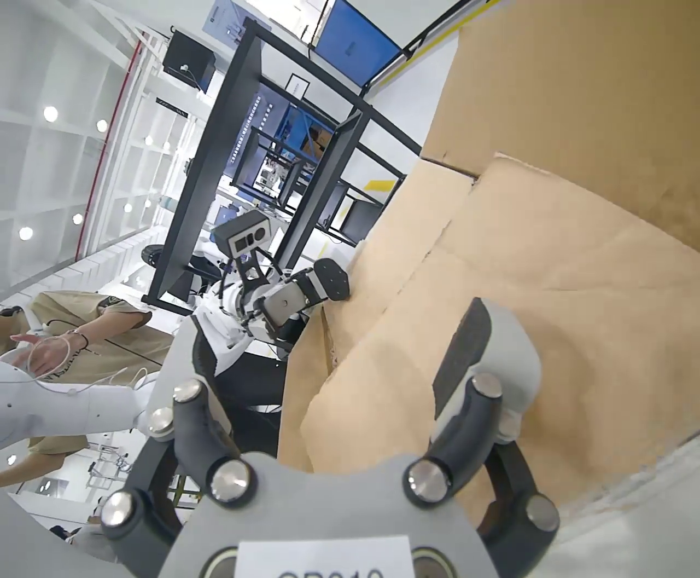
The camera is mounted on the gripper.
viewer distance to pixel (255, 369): 33 inches.
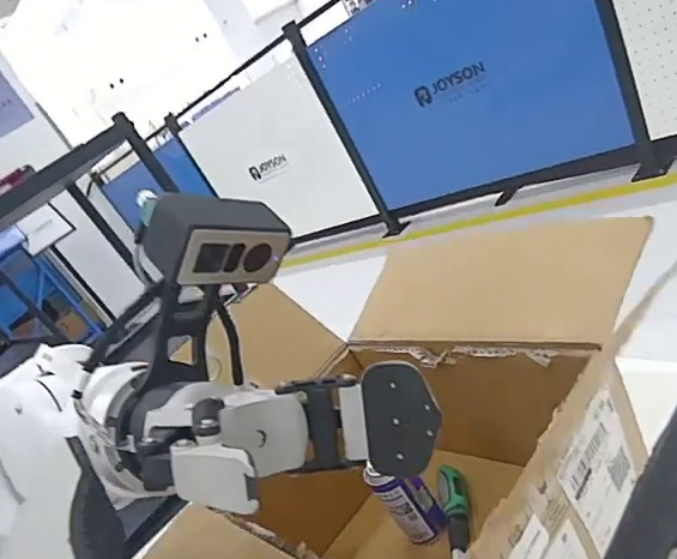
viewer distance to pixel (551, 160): 107 inches.
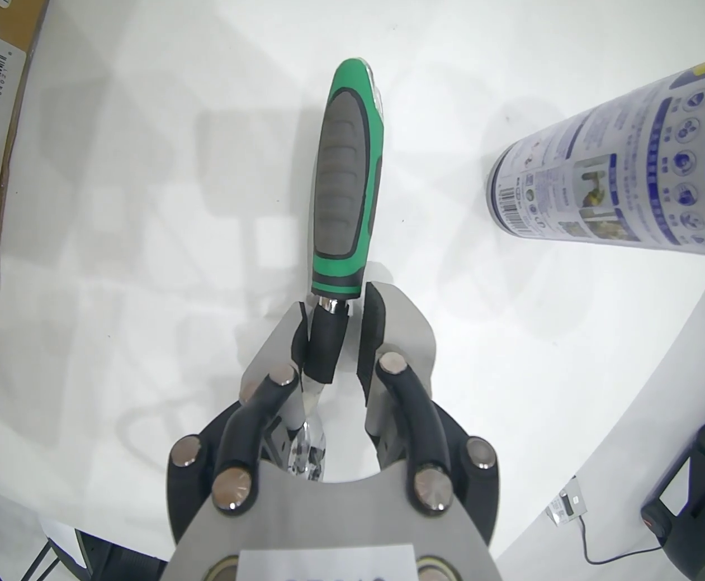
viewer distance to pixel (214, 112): 4 inches.
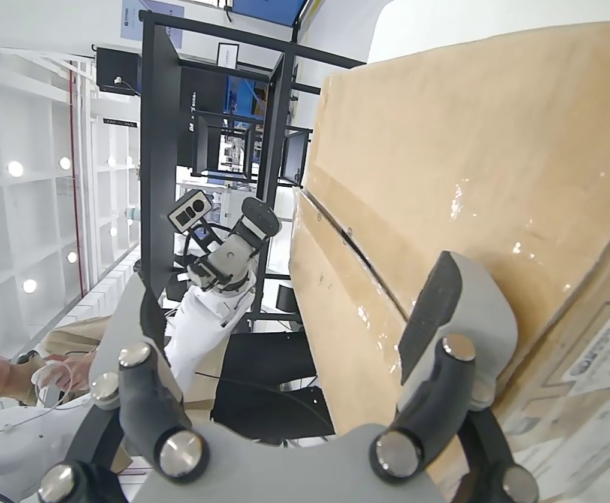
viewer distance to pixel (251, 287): 21 inches.
